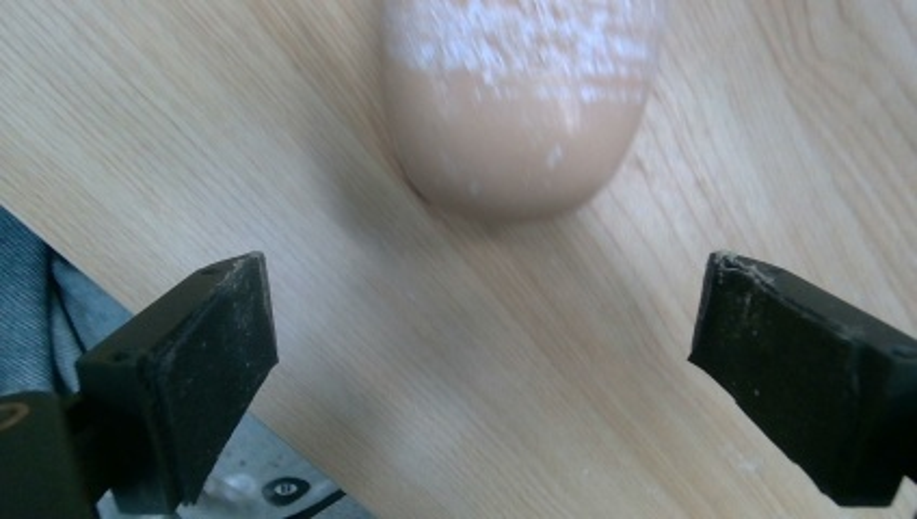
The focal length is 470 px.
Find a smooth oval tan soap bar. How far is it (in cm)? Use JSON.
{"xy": [517, 74], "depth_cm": 8.8}
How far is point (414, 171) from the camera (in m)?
0.106
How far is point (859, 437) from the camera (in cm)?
6.2
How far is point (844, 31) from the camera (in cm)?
11.1
